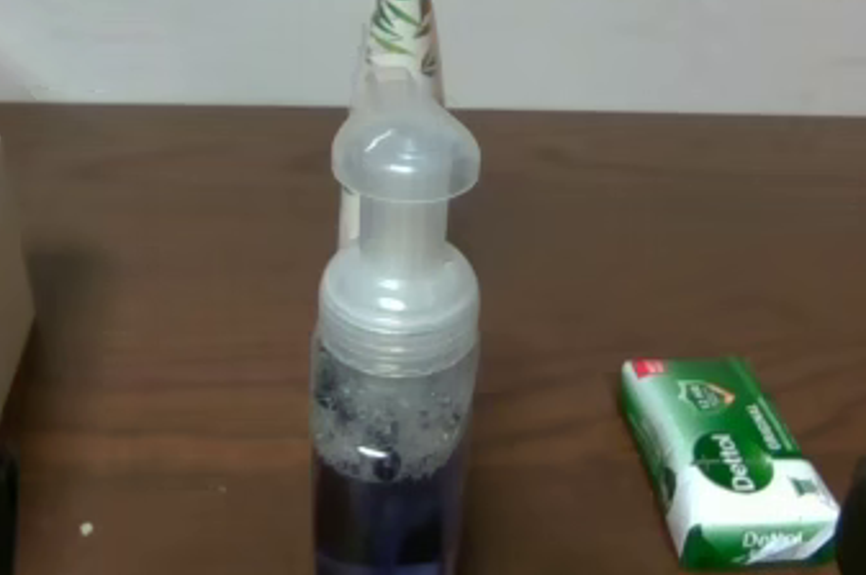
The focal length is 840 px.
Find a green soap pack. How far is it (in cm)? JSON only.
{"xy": [749, 504], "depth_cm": 28.1}
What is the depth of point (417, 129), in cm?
17.0
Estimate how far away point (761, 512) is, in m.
0.279
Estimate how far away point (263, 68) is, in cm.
59.5
